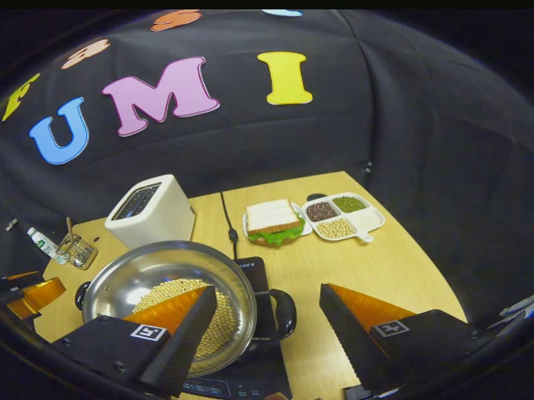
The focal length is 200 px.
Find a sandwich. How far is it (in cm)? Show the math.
Location: (274, 220)
Edge pixels: (247, 229), (303, 217)
Size in pixels = sqrt((303 - 247)^2 + (229 - 217)^2) = 57 px
Physical size ≈ 10.6 cm
Depth = focal length * physical size / size in pixels = 200 * 10.6 / 57 = 37.2 cm
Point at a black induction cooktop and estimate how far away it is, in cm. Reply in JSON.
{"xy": [262, 365], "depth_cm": 17.4}
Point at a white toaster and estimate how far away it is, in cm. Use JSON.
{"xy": [150, 218], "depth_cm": 28.5}
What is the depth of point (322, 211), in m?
0.42
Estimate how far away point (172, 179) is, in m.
0.37
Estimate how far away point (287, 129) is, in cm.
58.7
